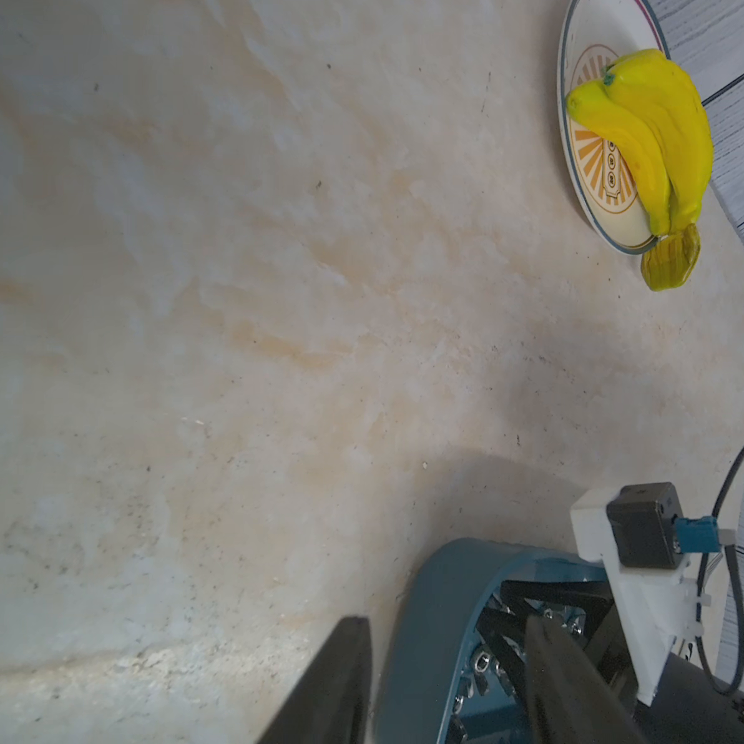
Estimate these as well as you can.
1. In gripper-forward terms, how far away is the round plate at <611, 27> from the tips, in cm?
about 37.9cm
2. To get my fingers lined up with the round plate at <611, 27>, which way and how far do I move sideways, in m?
right 0.151m
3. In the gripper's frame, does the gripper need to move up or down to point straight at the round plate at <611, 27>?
up
